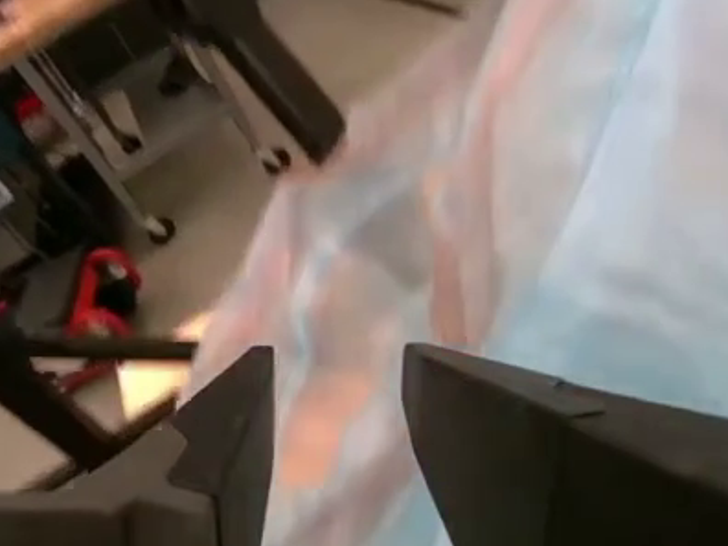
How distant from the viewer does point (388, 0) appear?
344.6cm

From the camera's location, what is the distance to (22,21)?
81.24 inches

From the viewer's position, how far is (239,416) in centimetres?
7.6

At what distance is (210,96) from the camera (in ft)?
8.528

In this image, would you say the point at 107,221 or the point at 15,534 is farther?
the point at 107,221

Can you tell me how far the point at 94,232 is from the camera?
237.6cm

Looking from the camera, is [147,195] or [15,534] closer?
[15,534]

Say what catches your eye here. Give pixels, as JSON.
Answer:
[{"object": "film", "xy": [648, 170]}]

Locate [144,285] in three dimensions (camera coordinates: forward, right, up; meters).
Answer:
(2.282, -0.880, -0.051)

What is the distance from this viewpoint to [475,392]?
0.084 meters

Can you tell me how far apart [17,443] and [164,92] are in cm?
178.4

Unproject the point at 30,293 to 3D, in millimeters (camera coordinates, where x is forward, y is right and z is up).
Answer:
(2021, -1217, -74)

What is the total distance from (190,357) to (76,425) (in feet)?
0.418

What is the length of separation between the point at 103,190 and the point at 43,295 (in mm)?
770

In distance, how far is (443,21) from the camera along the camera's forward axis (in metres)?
2.995

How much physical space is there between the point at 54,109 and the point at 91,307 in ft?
2.451

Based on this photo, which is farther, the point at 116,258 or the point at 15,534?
the point at 116,258

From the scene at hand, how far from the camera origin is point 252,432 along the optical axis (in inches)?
3.18
